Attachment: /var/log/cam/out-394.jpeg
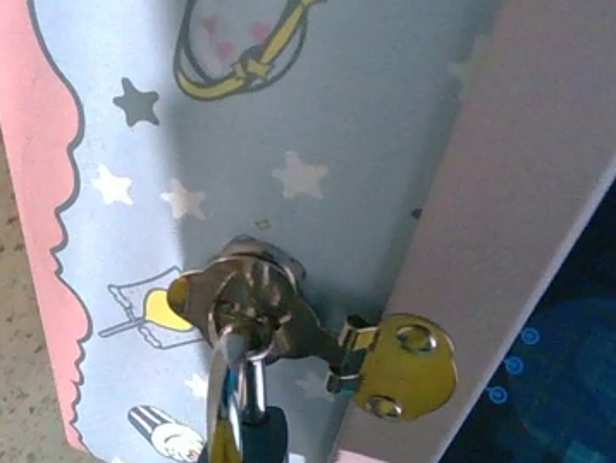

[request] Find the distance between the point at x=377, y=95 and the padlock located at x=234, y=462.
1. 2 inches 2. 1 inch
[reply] 1. 2 inches
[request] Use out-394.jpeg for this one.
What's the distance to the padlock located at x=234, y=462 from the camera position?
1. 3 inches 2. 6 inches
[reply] 1. 3 inches
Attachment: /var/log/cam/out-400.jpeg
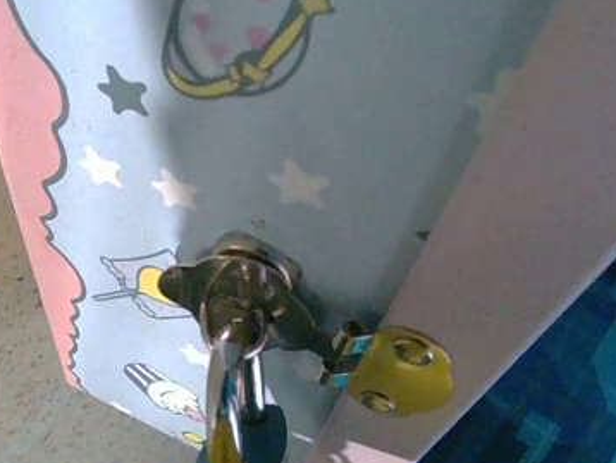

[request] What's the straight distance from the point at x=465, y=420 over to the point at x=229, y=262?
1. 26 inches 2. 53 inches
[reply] 1. 26 inches
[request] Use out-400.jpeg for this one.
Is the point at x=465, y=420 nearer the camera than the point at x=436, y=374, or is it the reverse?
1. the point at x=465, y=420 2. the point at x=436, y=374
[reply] 2. the point at x=436, y=374
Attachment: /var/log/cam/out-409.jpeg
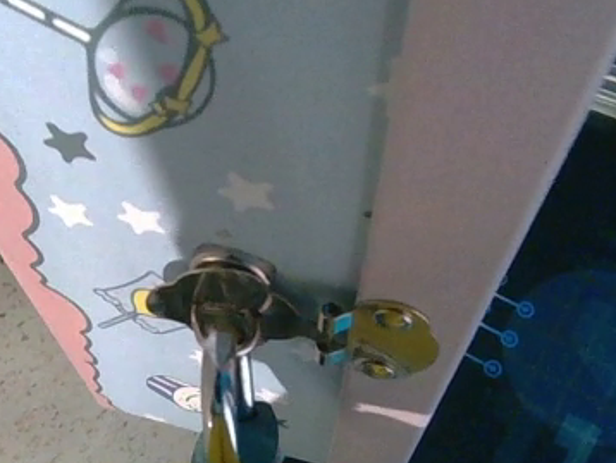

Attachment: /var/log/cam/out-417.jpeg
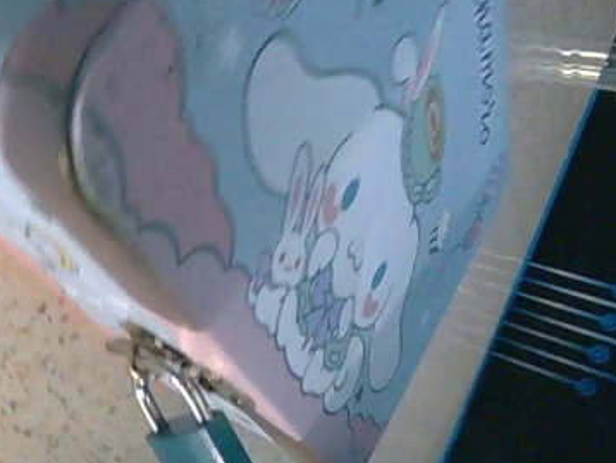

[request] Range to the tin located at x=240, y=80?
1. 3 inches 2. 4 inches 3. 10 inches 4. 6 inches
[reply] 2. 4 inches
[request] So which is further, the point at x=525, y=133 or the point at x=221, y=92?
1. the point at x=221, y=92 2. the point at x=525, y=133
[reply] 2. the point at x=525, y=133
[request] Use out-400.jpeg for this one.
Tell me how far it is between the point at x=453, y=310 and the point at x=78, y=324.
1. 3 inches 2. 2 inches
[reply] 1. 3 inches
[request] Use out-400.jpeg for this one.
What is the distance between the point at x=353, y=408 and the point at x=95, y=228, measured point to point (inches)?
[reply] 2 inches.
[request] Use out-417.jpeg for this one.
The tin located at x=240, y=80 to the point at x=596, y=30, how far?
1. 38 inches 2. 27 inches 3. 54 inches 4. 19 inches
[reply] 2. 27 inches
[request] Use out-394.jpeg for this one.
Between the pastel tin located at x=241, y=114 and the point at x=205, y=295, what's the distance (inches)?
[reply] 1 inch.
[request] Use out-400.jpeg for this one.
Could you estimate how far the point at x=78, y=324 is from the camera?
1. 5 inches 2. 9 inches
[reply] 1. 5 inches
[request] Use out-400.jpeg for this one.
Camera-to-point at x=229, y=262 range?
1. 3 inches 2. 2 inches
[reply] 1. 3 inches
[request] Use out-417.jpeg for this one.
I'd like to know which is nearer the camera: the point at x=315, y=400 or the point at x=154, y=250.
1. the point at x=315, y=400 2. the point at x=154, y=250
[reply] 2. the point at x=154, y=250
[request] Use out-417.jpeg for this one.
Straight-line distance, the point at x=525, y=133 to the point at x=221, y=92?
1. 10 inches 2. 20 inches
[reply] 2. 20 inches
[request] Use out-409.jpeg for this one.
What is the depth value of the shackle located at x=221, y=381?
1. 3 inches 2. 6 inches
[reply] 1. 3 inches
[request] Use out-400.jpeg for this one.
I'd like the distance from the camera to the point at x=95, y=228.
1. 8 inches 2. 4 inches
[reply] 2. 4 inches
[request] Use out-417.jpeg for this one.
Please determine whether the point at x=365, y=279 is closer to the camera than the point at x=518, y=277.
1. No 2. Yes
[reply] 2. Yes
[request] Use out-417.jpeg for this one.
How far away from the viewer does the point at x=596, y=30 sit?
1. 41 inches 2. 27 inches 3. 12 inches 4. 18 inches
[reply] 2. 27 inches
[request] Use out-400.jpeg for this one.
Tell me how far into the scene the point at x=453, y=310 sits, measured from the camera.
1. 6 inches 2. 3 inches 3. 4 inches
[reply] 2. 3 inches
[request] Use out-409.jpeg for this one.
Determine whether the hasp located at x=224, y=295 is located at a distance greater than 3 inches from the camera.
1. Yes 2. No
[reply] 1. Yes
